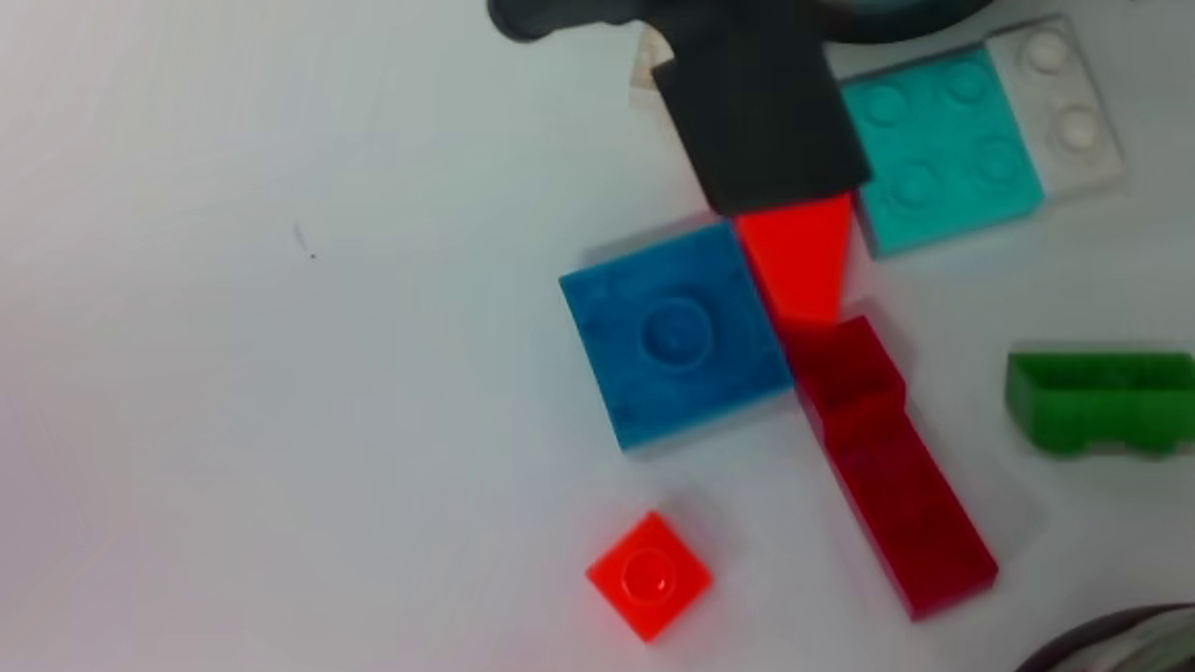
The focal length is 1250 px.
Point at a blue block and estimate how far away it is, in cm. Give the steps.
Location: (672, 325)
Endpoints: (646, 250), (708, 419)
Size in the image = √((708 - 646)² + (419 - 250)²) = 180 px
Actual size ≈ 3.1 cm
Depth = focal length · actual size / size in the image = 1250 · 3.1 / 180 = 21.5 cm
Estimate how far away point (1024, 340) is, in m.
0.223
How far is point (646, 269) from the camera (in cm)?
22.0
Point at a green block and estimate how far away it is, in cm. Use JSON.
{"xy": [1150, 402], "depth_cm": 20.9}
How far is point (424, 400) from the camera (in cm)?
21.8
